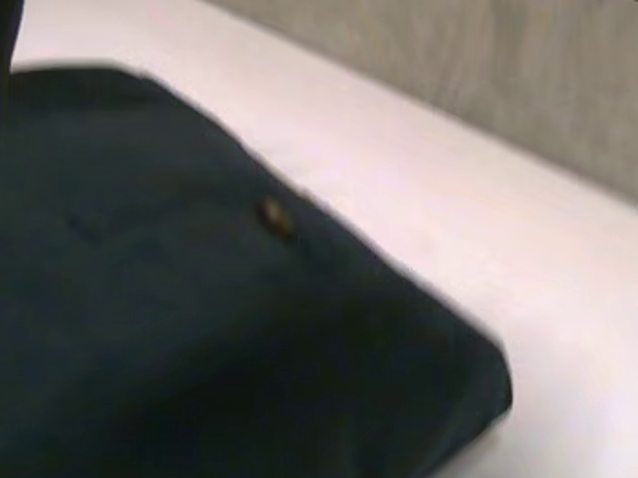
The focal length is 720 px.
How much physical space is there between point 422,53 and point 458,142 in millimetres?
113

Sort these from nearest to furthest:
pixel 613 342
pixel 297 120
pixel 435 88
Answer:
pixel 613 342
pixel 297 120
pixel 435 88

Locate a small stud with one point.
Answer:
(273,215)

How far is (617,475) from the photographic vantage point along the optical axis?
0.31 metres

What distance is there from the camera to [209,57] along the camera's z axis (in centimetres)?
64.7

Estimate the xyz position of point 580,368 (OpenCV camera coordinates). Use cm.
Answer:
(13.3, 6.5, 36.8)

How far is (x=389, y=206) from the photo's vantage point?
1.545ft

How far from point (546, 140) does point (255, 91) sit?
0.26 meters

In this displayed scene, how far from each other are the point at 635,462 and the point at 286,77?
1.466ft

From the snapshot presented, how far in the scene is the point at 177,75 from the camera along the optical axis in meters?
0.58

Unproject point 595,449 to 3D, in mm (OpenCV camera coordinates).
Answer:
(120, 91, 318)

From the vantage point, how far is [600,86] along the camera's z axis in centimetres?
59.4

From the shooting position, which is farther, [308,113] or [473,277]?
[308,113]

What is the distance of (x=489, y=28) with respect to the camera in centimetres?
63.2

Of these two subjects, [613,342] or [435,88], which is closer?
[613,342]

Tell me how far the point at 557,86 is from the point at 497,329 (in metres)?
0.32

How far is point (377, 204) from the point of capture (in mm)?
465

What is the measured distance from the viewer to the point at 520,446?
0.31 meters
